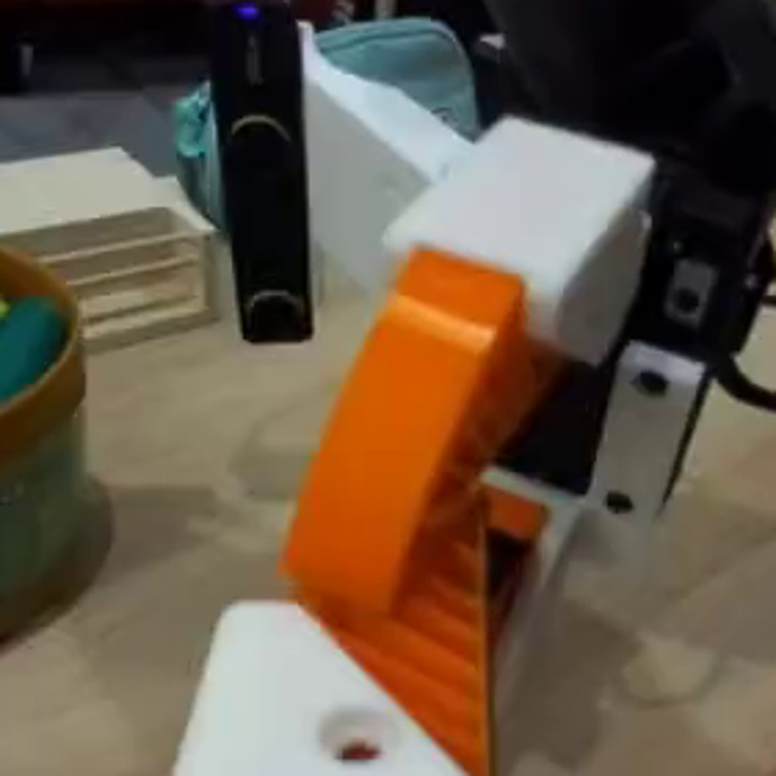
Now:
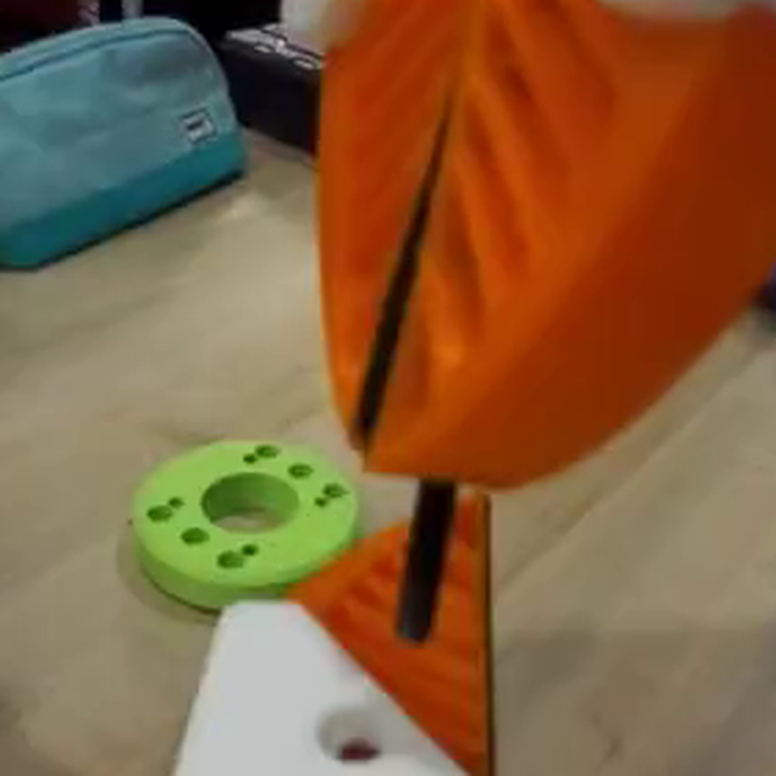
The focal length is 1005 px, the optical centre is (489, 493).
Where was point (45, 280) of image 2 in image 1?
hidden
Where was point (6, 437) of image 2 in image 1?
[242, 393]
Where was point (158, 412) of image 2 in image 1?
hidden
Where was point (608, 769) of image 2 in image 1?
out of view
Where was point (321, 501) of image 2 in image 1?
hidden
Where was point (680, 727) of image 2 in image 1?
out of view
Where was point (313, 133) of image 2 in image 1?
hidden
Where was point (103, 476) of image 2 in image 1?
hidden
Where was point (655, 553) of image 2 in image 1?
out of view
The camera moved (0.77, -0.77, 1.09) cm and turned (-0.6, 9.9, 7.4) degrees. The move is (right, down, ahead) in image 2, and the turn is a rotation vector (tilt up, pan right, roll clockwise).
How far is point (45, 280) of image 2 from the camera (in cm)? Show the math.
Same point in image 1: hidden, so can't triangulate
Depth ≈ 55.0 cm
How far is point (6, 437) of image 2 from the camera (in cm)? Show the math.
Same point in image 1: (242, 393)
Lens distortion: small
Corrected for the turn = (242, 393) rotated by (0.6, -9.9, -7.4) degrees = (35, 422)
Parallax in x = 35 - 6 = 29 px
Pixels from centre = 35 - 489 = -454 px
Depth = (focal length × move right - pixels from centre × move ahead) / parallax = (1005 × 0.77 - (-454) × 1.09) / 29 = (773.85 - (-494.86)) / 29 = 1268.71 / 29 = 43.7 cm
